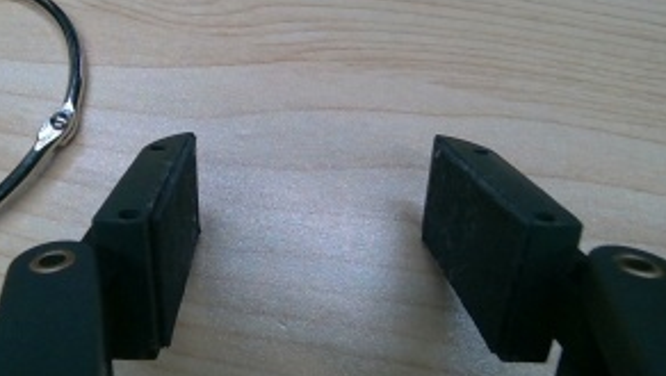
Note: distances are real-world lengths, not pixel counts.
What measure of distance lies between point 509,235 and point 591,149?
0.229 feet

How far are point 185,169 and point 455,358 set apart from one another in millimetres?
64

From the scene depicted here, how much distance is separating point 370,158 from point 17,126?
86 mm

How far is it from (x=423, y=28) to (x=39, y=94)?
0.10 m

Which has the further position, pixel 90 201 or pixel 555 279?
pixel 90 201

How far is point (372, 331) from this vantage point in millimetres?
103

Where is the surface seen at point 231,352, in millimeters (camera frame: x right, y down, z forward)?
(-20, 32, 98)

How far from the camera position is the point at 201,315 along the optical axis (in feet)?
0.33

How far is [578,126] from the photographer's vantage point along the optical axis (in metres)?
0.13

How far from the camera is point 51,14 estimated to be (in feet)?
0.42

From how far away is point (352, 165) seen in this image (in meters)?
0.12

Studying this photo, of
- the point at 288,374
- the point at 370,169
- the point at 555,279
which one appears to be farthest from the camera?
the point at 370,169

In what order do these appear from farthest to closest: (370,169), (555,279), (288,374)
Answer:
1. (370,169)
2. (288,374)
3. (555,279)

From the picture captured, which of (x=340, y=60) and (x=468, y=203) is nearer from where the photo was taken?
(x=468, y=203)

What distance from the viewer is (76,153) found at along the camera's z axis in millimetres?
111

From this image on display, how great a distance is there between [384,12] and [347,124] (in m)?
0.04

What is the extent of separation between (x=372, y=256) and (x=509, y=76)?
2.55 inches

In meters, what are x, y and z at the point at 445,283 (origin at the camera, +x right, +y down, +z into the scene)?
(0.023, 0.020, 0.109)

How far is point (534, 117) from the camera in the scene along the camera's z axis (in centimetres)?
13.2

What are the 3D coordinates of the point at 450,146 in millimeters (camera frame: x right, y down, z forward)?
(21, -8, 92)

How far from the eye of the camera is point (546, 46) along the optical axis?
0.468 ft

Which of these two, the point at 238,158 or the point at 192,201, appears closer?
the point at 192,201

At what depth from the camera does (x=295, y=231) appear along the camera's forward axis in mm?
110
